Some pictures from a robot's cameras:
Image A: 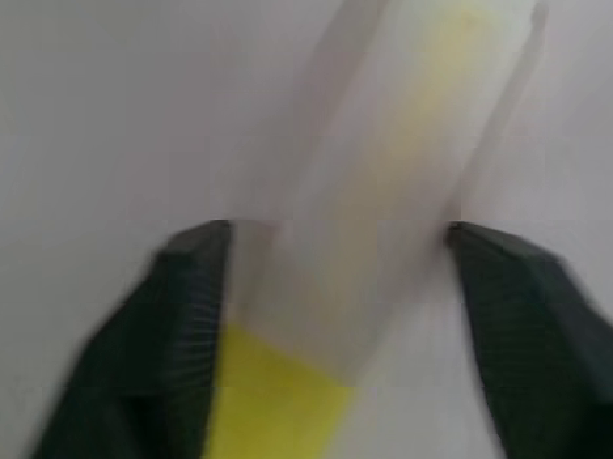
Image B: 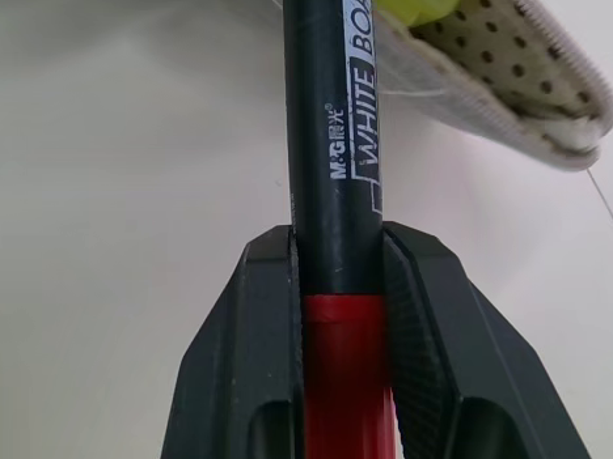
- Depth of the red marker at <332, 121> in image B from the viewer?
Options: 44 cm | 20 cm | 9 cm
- 9 cm
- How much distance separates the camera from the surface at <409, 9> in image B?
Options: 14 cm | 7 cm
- 14 cm
